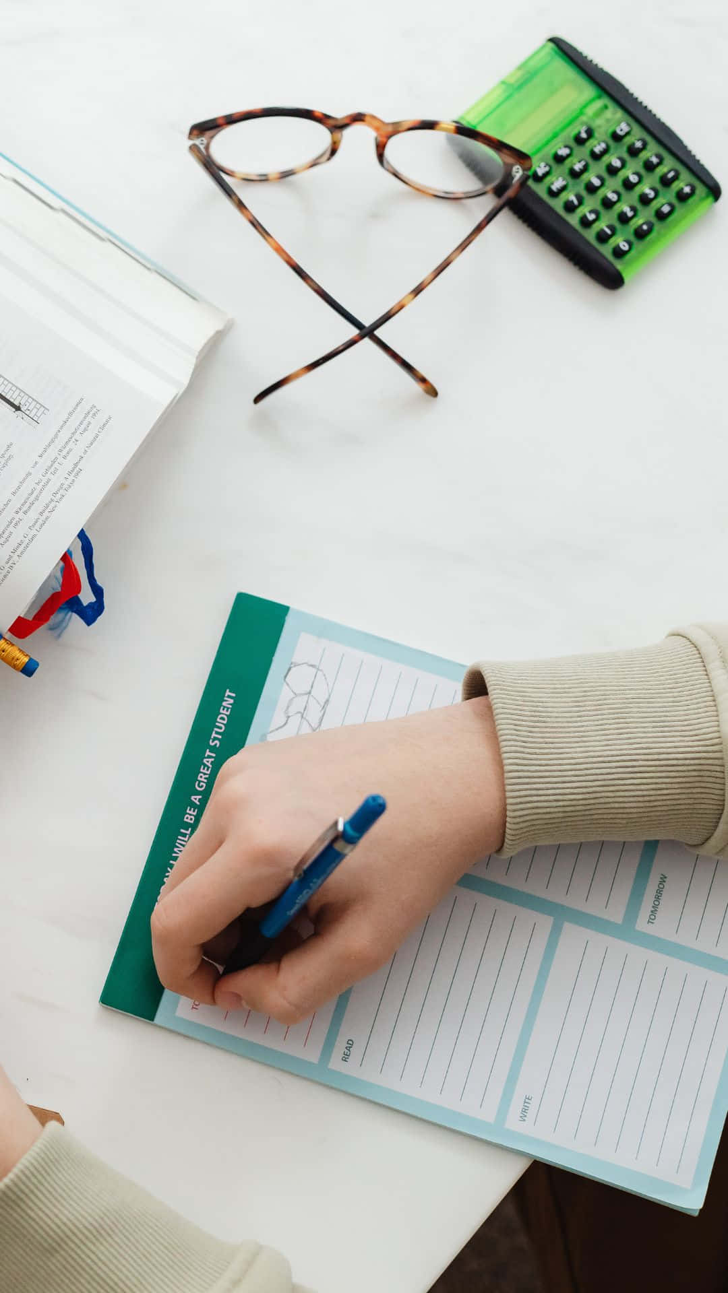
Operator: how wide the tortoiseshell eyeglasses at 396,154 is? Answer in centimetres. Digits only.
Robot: 13.7
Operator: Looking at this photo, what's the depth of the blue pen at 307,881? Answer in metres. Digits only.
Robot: 0.511
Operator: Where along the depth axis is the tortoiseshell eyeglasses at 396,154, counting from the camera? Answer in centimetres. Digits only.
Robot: 61.9
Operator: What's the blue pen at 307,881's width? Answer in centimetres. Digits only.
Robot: 1.0
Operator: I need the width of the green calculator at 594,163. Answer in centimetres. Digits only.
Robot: 9.9
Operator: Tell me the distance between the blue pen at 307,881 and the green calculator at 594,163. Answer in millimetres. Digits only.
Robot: 330
